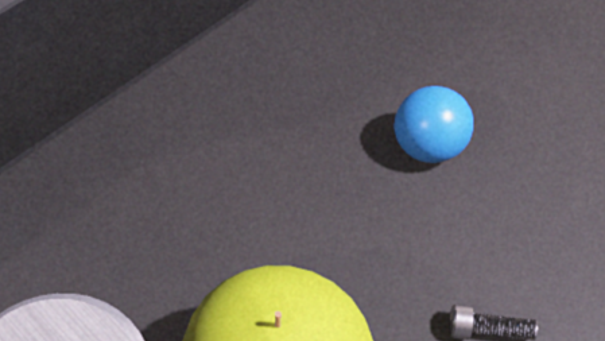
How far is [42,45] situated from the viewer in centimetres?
30.9

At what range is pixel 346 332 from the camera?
1.102 ft

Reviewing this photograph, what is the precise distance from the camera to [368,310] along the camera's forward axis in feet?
1.362

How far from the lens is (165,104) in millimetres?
484

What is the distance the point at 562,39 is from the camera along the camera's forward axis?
0.518 m

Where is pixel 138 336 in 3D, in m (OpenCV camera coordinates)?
(-0.054, 0.054, 0.276)

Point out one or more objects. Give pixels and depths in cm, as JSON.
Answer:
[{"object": "bolt", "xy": [488, 325], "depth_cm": 40.1}]

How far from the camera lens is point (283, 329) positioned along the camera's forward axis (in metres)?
0.327

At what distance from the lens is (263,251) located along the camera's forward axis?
0.432m

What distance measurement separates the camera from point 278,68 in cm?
50.1
